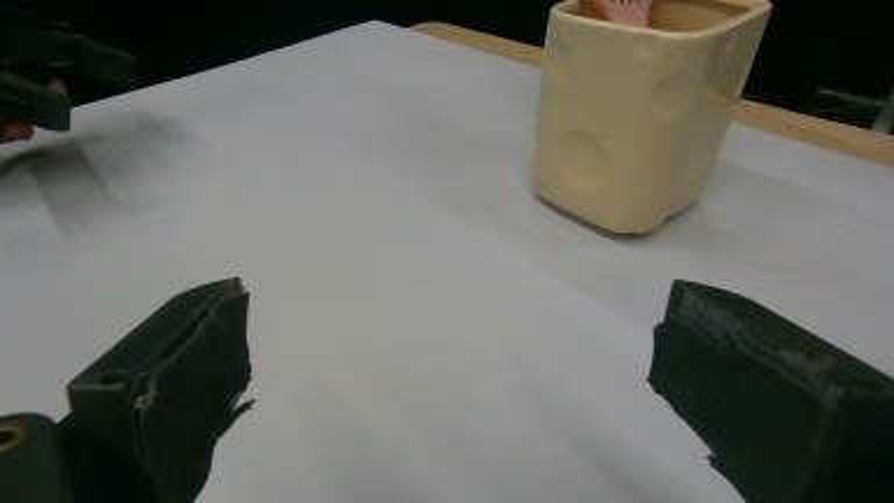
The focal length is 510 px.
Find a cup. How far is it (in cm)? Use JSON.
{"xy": [646, 112], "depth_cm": 22.9}
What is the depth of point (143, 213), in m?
0.339
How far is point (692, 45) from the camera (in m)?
0.209
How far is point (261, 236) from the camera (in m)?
0.308
